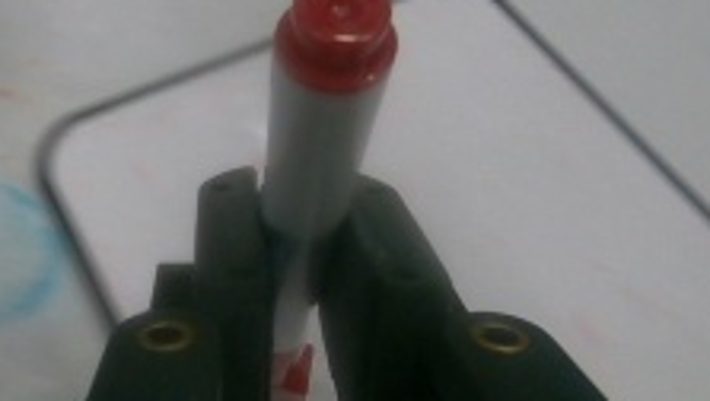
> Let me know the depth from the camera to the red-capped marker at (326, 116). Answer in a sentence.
The camera is separated from the red-capped marker at (326, 116) by 7.5cm.
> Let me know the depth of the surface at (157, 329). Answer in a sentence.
The camera is separated from the surface at (157, 329) by 7.1cm.
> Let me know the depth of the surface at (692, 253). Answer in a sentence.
The camera is separated from the surface at (692, 253) by 20.6cm.
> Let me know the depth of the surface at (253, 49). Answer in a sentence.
The camera is separated from the surface at (253, 49) by 21.4cm.
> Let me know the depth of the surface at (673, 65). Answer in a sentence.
The camera is separated from the surface at (673, 65) by 24.6cm.
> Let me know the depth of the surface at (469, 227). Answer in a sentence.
The camera is separated from the surface at (469, 227) by 19.4cm.
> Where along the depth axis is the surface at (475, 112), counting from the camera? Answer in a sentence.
The camera sees the surface at (475, 112) at a depth of 21.6cm.
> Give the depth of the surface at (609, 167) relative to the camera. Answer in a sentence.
The surface at (609, 167) appears at a camera distance of 21.6cm.
